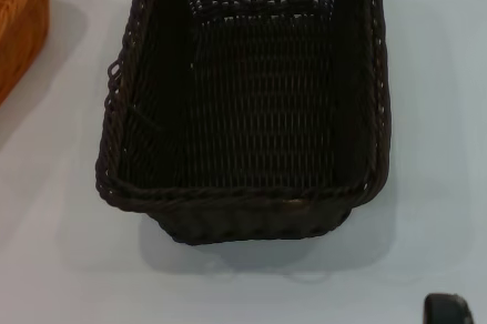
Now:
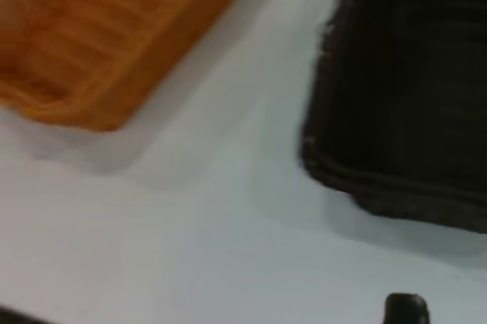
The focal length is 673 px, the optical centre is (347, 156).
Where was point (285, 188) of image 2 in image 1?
[97, 236]
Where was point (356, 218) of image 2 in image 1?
[175, 251]
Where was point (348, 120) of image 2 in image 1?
[150, 151]
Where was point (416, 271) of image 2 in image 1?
[241, 289]
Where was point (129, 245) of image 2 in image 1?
out of view
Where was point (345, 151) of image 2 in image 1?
[150, 181]
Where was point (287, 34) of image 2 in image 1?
[84, 89]
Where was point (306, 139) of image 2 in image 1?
[101, 167]
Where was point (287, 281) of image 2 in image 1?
out of view
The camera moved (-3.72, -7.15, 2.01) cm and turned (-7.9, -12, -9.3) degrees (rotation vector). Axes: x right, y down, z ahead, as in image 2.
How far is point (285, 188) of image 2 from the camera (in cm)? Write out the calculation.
Match in image 1: (97, 236)
Lens distortion: small
With the camera's turn undone = (97, 236) rotated by (7.9, 12, 9.3) degrees = (246, 113)
Shift in y = 113 - 188 = -75 px
Pixels from centre = 113 - 156 = -43 px
Depth = (focal length * move down - pixels from centre * move ahead) / shift = (673 * (-7.15) - (-43) * 2.01) / (-75) = (-4811.95 - (-86.43)) / (-75) = -4725.52 / (-75) = 63.0 cm
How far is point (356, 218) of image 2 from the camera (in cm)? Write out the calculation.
Match in image 1: (175, 251)
Lens distortion: small
With the camera's turn undone = (175, 251) rotated by (7.9, 12, 9.3) degrees = (315, 139)
Shift in y = 139 - 218 = -79 px
Pixels from centre = 139 - 156 = -17 px
Depth = (focal length * move down - pixels from centre * move ahead) / shift = (673 * (-7.15) - (-17) * 2.01) / (-79) = (-4811.95 - (-34.17)) / (-79) = -4777.78 / (-79) = 60.5 cm
